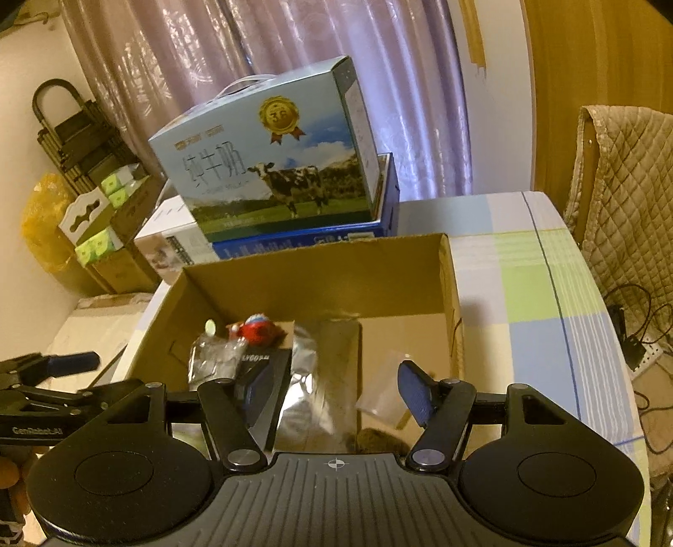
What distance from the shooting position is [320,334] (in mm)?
360

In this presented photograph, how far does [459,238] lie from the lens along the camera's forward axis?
465 mm

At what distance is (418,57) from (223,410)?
1320 mm

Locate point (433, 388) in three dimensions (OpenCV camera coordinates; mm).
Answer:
(32, 31, 96)

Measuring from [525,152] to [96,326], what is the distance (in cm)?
163.1

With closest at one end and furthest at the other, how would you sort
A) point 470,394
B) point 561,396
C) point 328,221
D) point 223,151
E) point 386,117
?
point 470,394
point 561,396
point 223,151
point 328,221
point 386,117

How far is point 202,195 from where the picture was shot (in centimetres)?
40.9

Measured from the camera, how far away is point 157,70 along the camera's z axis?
3.575 feet

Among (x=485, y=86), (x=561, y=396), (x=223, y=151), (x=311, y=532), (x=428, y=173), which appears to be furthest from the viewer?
(x=428, y=173)

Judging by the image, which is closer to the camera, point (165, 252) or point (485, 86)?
point (165, 252)

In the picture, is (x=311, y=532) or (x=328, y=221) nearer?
(x=311, y=532)

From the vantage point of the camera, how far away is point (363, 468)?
2.14 inches

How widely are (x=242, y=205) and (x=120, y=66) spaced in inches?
63.99

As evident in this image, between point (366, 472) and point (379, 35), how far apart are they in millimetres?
1342

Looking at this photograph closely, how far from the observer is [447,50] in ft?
2.91

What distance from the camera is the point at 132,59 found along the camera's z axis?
102.7 centimetres

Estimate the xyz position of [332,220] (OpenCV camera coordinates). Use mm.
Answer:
(-5, -94, 407)

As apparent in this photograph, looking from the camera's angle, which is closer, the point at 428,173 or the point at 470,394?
the point at 470,394

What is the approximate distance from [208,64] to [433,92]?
1.01m

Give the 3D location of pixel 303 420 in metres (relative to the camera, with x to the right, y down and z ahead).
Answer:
(-0.031, 0.126, 0.288)

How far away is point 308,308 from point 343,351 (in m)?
0.09

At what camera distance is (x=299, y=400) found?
11.66 inches

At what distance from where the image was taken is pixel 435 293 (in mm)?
354
